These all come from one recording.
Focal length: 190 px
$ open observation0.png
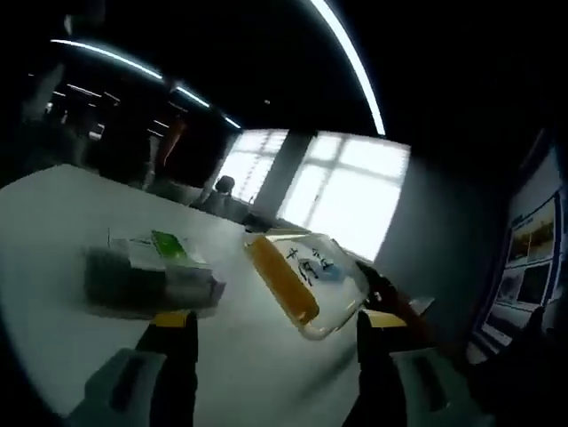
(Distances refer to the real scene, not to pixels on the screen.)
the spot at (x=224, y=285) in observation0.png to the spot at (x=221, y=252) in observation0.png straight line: 295 mm
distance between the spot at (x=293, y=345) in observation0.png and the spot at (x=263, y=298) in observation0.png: 147 mm
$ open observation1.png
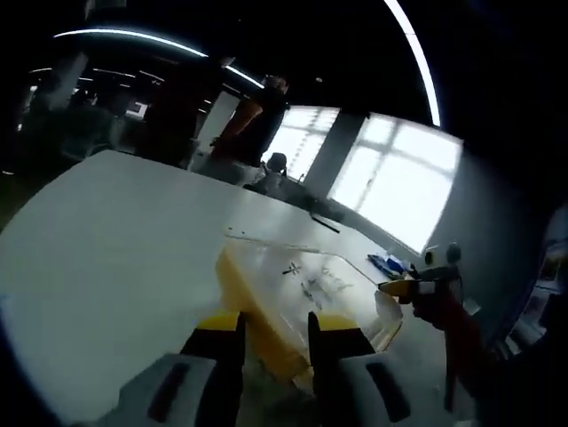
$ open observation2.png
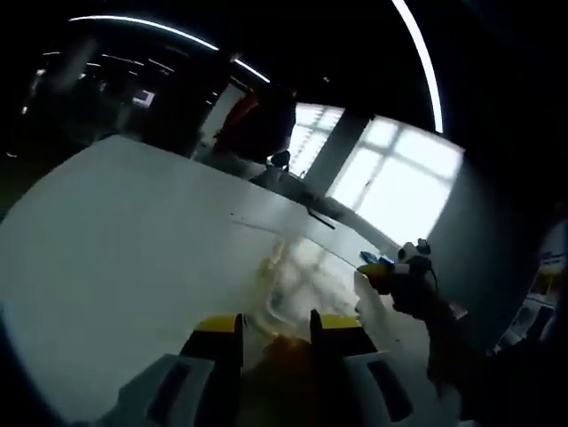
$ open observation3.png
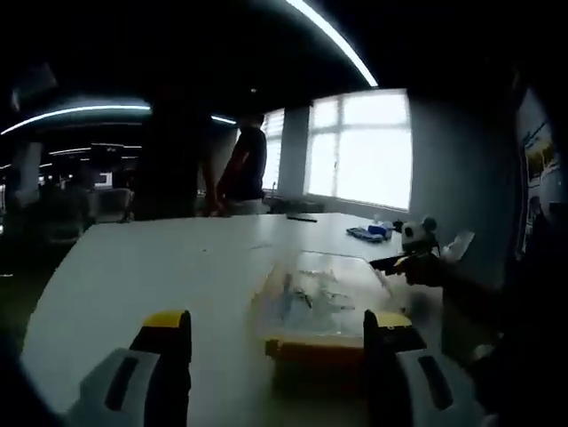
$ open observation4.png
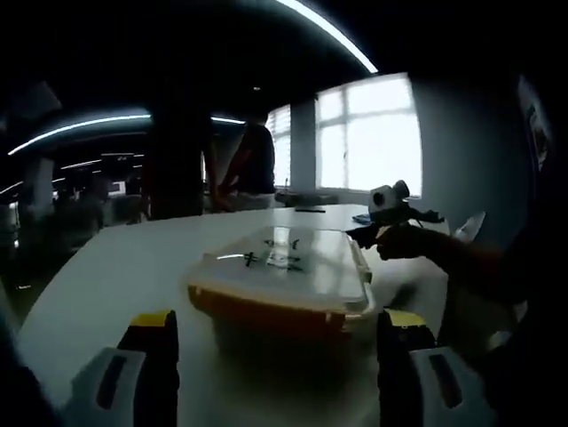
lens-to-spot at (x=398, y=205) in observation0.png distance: 2065 mm
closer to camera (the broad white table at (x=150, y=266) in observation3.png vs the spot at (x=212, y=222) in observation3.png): The broad white table at (x=150, y=266) in observation3.png
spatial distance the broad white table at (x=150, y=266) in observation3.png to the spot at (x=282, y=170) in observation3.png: 3336 mm
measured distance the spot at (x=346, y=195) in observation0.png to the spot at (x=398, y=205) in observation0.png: 772 mm
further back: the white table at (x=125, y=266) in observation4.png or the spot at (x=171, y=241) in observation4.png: The spot at (x=171, y=241) in observation4.png
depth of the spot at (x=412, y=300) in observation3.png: 315 mm
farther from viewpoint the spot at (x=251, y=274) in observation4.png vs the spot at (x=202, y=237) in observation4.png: The spot at (x=202, y=237) in observation4.png
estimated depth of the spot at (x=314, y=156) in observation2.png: 3455 mm
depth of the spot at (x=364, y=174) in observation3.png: 2392 mm
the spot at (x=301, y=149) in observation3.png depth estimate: 3121 mm
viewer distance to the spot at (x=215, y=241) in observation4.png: 555 mm
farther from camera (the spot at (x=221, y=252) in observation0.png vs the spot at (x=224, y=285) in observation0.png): The spot at (x=221, y=252) in observation0.png
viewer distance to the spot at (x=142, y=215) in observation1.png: 291 mm
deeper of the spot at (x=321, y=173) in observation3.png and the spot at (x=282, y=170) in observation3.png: The spot at (x=282, y=170) in observation3.png
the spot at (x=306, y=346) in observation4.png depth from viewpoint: 173 mm
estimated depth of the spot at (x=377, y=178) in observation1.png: 2448 mm
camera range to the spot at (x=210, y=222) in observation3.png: 915 mm
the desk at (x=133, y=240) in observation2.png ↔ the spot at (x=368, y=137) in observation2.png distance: 3345 mm
